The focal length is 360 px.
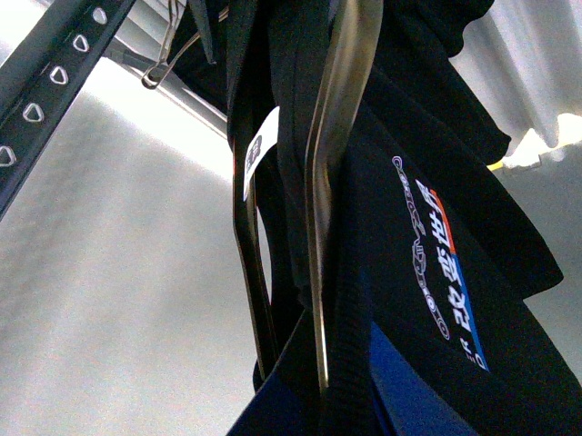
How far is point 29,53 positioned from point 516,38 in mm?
1142

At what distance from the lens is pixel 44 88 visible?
0.350 meters

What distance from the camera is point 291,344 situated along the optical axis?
73 mm

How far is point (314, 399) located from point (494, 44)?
1.224 meters

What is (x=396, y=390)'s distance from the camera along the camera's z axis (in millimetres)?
65

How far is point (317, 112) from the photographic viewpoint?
77mm

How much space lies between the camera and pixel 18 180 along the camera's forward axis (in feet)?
1.058

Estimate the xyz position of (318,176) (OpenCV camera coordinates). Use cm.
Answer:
(0.6, -1.0, 7.5)

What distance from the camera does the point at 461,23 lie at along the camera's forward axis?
0.674 meters

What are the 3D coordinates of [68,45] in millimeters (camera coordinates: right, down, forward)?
(-234, -187, 379)

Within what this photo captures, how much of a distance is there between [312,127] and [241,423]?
57 mm

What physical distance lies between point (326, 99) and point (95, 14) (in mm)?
464

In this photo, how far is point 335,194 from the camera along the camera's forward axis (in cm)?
7.7

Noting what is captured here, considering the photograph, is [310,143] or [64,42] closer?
[310,143]

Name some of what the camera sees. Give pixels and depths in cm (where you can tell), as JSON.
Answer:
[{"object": "clothes", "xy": [427, 153]}, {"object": "rail", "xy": [55, 73], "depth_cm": 36.2}, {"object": "white label", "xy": [260, 150]}]

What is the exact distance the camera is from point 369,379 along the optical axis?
6.7 cm
